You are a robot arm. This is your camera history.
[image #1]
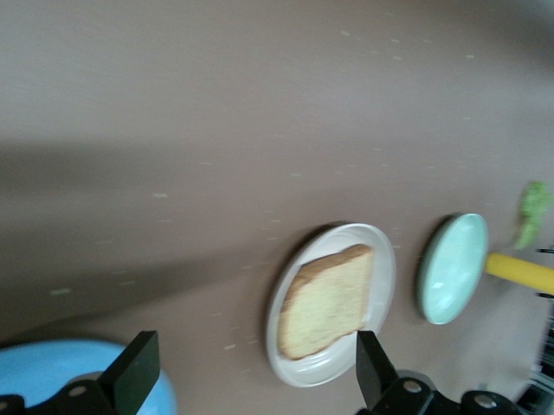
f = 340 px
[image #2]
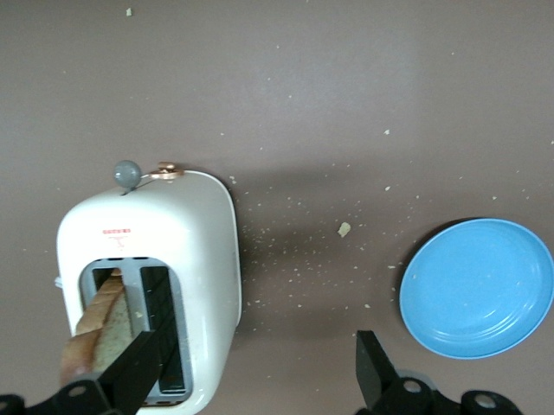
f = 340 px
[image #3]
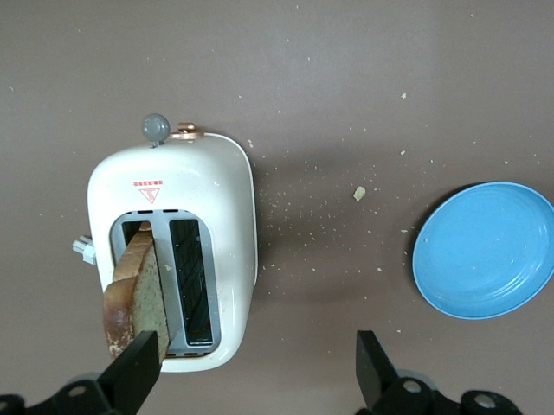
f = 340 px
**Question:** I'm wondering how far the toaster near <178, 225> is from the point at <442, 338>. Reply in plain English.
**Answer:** 0.434 m or so.

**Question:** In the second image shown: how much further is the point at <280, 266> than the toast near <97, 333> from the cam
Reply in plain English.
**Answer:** 0.208 m more distance.

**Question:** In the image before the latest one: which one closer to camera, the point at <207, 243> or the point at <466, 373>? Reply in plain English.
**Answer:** The closer one is the point at <207, 243>.

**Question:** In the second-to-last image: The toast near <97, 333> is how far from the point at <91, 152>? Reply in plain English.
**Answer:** Somewhere around 0.262 m.

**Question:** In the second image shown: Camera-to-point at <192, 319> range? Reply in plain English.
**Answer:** Roughly 0.290 m from the viewpoint.

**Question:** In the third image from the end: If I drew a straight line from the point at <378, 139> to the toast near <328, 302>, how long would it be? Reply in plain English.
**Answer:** roughly 0.203 m

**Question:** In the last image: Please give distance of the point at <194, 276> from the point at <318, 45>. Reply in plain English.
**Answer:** Roughly 0.298 m.

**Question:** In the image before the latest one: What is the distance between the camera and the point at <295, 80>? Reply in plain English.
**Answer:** 0.393 m or so.

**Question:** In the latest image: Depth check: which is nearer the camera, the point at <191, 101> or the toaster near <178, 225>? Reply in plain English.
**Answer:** The toaster near <178, 225> is closest.

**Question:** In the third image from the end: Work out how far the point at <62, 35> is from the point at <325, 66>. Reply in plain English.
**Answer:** Around 0.221 m, point to point.

